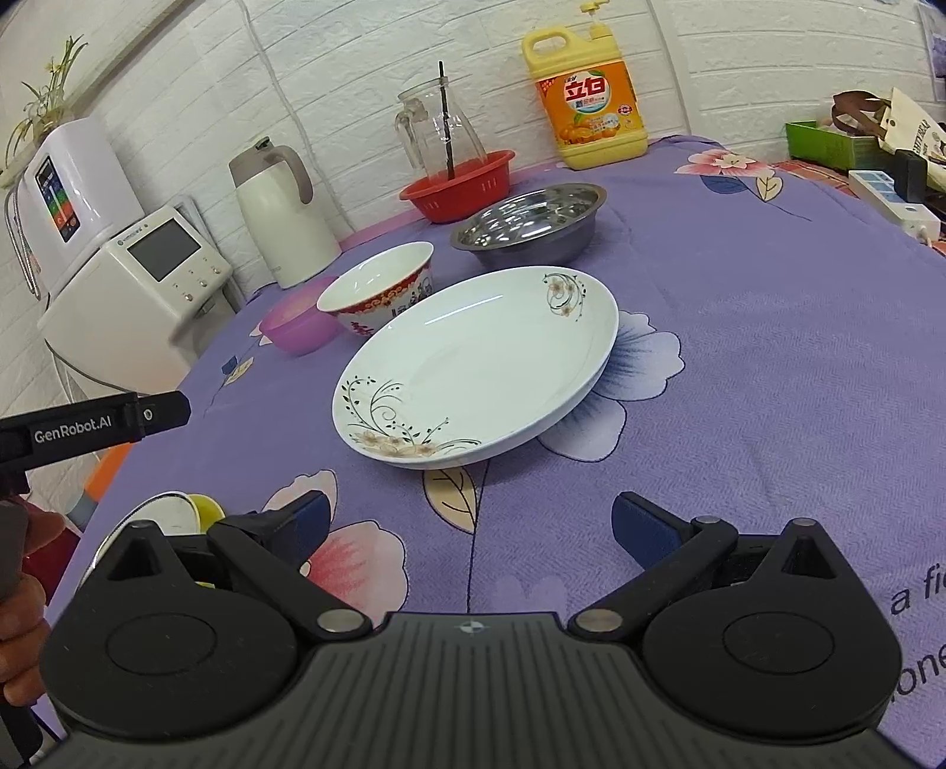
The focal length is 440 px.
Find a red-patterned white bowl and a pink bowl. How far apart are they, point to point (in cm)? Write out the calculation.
Red-patterned white bowl: at (405, 278), depth: about 32.6 cm
Pink bowl: at (294, 324), depth: about 39.0 cm
Difference across the image: about 12.0 cm
Depth difference = 39.0 - 32.6 = 6.4 cm
Distance = sqrt(difference across the image^2 + depth difference^2) = sqrt(12.0^2 + 6.4^2) = 13.6 cm
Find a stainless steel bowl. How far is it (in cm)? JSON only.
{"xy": [530, 217], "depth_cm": 40.5}
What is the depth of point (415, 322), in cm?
31.6
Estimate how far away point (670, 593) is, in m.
0.062
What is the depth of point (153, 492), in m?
0.332
